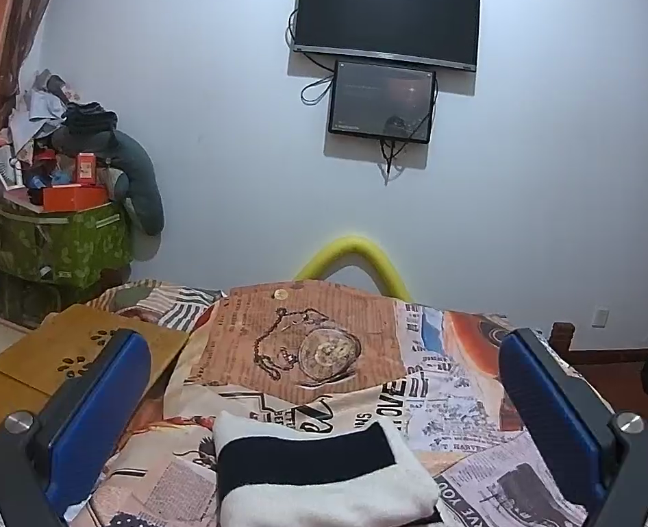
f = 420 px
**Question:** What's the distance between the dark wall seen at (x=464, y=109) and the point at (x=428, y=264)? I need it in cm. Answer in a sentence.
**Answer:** There isn't a dark wall in this view.

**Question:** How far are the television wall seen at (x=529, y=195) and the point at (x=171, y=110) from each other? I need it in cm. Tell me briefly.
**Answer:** About 159 centimeters.

